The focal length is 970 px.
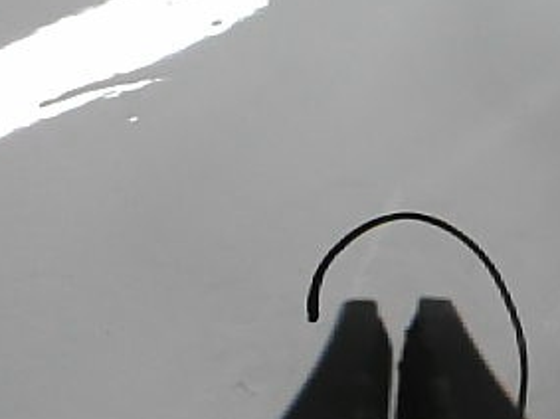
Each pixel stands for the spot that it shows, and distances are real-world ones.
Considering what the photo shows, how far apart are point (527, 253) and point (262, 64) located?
10.6cm

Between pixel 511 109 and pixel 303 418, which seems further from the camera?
pixel 511 109

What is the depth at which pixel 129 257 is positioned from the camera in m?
0.280

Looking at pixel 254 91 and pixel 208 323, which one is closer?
pixel 208 323

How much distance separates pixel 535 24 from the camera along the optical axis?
353 mm

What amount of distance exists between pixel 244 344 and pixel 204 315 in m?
0.014

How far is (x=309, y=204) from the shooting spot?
30.0cm

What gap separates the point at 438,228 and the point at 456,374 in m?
0.216

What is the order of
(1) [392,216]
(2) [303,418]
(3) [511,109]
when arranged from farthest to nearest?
(3) [511,109], (1) [392,216], (2) [303,418]

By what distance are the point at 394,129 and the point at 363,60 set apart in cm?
2.7

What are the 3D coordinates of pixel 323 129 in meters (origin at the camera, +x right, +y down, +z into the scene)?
(0.014, -0.025, 0.311)

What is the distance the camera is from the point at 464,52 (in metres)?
0.339

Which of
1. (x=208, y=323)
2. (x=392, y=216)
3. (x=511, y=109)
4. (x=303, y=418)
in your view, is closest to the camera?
(x=303, y=418)

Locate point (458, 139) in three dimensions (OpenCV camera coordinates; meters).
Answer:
(0.060, -0.023, 0.323)

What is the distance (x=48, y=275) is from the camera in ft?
0.896

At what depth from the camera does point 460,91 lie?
1.086 feet

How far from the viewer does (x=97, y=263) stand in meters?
0.277

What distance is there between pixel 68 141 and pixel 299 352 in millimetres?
89

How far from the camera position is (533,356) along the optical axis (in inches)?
11.75

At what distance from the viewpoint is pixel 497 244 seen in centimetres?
31.1

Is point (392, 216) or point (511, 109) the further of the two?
point (511, 109)

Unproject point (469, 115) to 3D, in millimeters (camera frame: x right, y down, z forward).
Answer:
(65, -32, 328)

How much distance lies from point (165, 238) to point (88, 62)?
0.197 ft
